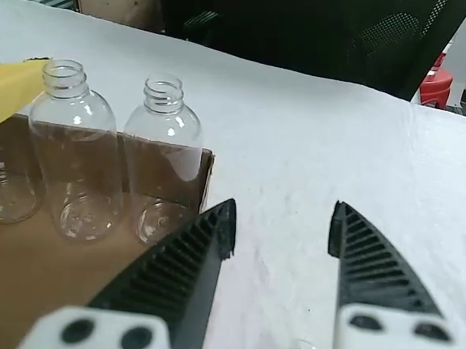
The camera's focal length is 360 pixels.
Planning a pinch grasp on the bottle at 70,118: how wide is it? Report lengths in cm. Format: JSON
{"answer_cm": 4.1}
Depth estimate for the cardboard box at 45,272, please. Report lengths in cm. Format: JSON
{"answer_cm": 21.2}
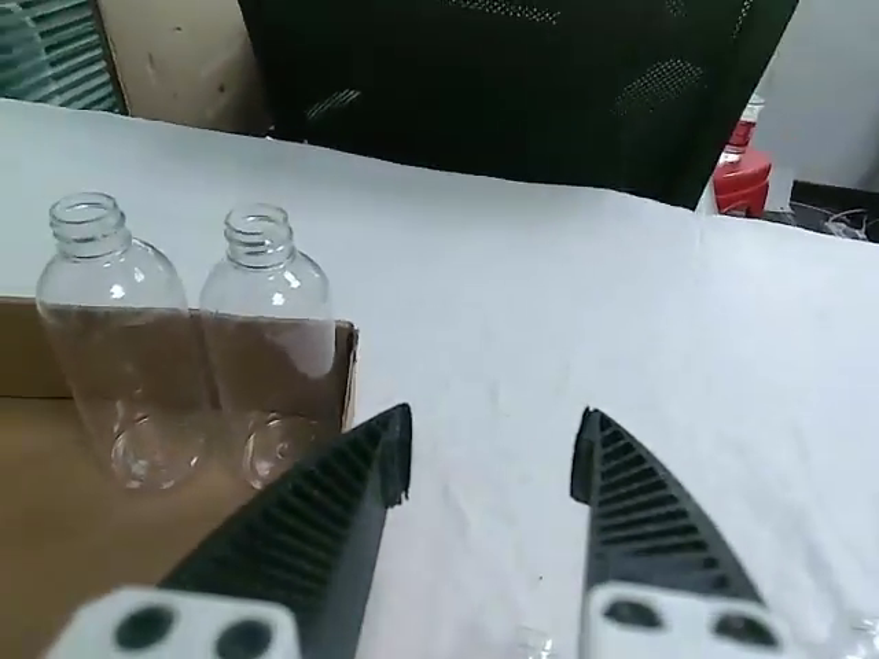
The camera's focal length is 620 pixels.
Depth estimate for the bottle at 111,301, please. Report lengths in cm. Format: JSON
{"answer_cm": 18.4}
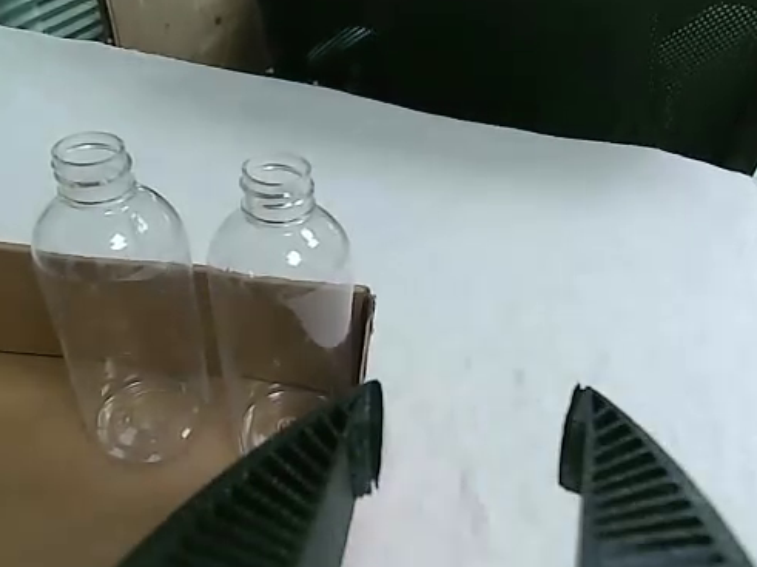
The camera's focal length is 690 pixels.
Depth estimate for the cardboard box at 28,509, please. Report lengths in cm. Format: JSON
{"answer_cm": 22.1}
